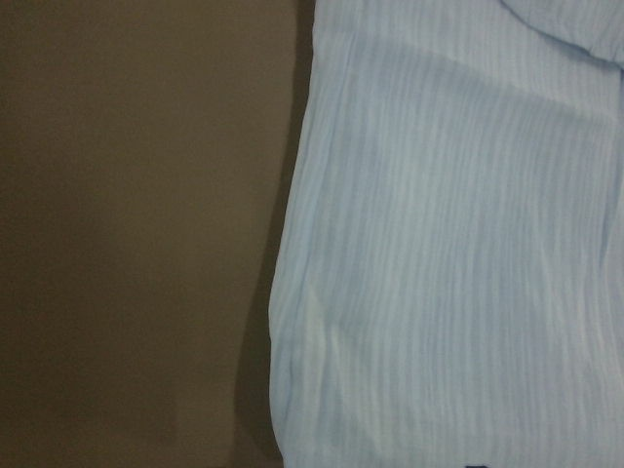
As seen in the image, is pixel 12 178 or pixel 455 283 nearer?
pixel 12 178

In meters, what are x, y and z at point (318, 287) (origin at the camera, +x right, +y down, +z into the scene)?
(0.002, 0.020, 0.182)

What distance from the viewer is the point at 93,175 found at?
0.553 ft

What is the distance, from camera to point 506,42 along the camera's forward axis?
0.661 feet

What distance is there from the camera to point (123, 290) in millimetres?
169

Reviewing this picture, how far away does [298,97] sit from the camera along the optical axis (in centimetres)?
18.5

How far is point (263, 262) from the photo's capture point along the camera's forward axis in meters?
0.179

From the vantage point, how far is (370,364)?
185 mm

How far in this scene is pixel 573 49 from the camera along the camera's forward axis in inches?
8.18

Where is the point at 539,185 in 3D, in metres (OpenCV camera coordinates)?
(0.101, -0.023, 0.202)

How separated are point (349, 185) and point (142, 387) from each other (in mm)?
110

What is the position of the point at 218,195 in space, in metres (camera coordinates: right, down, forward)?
(-0.037, -0.016, 0.177)

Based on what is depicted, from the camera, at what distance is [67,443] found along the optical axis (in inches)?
6.39

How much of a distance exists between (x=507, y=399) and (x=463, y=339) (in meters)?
0.033

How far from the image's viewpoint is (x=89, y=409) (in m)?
0.164

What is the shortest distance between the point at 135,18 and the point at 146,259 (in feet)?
0.305

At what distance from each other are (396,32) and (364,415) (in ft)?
0.517

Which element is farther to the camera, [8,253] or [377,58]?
[377,58]

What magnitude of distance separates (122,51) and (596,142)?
0.207 meters

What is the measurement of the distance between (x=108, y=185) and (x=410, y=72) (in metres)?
0.130
